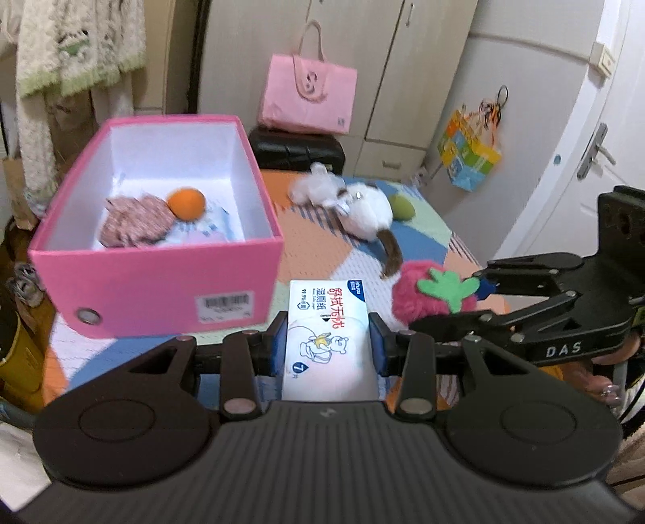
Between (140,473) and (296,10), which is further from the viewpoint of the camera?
(296,10)

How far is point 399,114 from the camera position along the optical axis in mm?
1182

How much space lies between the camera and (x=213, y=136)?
405mm

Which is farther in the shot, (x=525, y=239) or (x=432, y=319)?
(x=525, y=239)

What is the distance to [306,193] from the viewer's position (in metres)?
0.43

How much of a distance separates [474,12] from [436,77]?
1.284 ft

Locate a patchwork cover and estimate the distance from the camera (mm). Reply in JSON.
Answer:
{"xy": [323, 242], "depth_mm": 404}

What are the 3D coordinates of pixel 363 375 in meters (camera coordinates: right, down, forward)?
(0.017, 0.055, 0.123)

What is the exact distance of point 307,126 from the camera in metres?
0.98

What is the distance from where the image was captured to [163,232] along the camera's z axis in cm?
29.6

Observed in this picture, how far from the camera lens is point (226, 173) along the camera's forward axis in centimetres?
45.3

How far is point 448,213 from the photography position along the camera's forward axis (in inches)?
47.46

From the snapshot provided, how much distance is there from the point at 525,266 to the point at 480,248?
889mm

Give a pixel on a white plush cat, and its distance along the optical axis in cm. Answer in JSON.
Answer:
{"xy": [363, 210], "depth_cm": 39.1}

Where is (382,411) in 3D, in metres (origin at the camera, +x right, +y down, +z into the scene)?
(0.013, 0.037, 0.060)

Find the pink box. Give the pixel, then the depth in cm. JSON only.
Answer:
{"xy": [161, 290], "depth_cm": 20.5}

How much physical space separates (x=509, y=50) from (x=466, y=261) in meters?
0.96

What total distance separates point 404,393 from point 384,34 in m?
1.23

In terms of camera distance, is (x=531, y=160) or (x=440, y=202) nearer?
(x=531, y=160)

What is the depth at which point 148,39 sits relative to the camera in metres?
0.79

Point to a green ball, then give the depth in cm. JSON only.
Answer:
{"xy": [403, 207], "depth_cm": 47.3}
